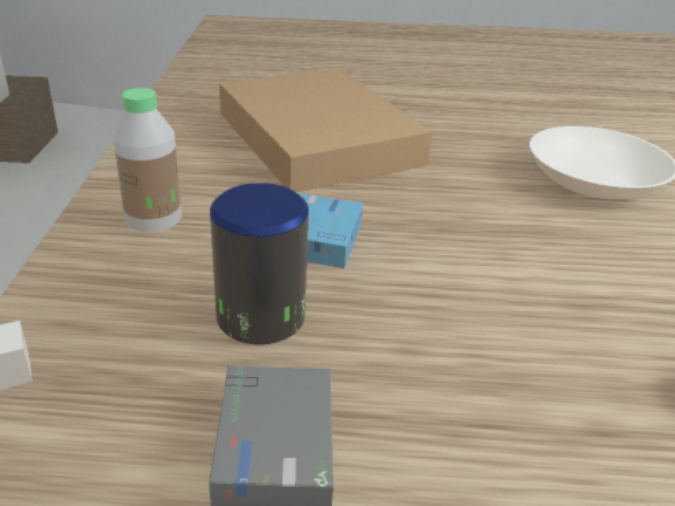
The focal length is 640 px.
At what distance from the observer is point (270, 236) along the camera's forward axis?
1.475 feet

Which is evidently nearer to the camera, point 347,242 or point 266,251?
point 266,251

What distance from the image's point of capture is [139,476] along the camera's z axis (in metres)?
0.405

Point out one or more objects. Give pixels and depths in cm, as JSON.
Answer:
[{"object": "bottle", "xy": [147, 165], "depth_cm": 59.2}, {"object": "box", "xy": [273, 443], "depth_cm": 39.8}, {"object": "can", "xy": [259, 262], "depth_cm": 46.0}, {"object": "block", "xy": [0, 357], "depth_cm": 44.0}]

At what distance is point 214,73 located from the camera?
3.359 ft

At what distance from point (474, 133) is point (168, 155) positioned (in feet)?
1.452

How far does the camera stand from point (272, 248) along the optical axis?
0.456 m

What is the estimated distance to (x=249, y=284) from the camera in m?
0.471

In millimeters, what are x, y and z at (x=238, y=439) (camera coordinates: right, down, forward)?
(-62, 115, 398)

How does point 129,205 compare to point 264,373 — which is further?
point 129,205

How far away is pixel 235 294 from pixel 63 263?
8.05 inches

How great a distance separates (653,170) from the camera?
76.1 cm

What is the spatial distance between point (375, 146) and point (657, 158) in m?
0.330

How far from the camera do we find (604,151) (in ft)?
2.645

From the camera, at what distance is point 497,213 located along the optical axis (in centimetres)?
70.0

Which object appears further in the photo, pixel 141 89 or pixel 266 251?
pixel 141 89

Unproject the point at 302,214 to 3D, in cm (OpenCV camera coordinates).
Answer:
(-2.6, -2.8, 46.8)

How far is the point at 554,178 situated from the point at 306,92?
332 mm
